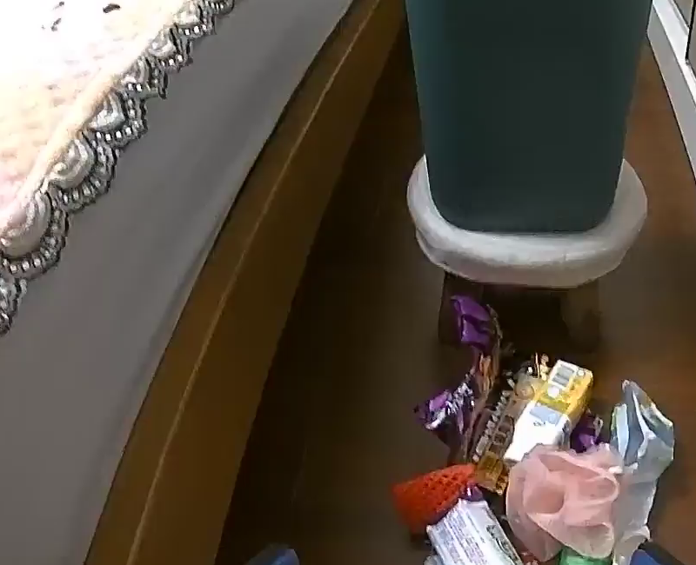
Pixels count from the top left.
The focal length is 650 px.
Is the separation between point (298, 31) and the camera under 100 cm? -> Yes
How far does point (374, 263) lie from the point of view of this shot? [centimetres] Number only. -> 90.6
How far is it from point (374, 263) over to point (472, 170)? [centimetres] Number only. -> 31.1
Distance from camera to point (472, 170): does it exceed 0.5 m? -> Yes
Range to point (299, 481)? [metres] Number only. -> 0.687
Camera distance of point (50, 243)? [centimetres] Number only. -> 35.6
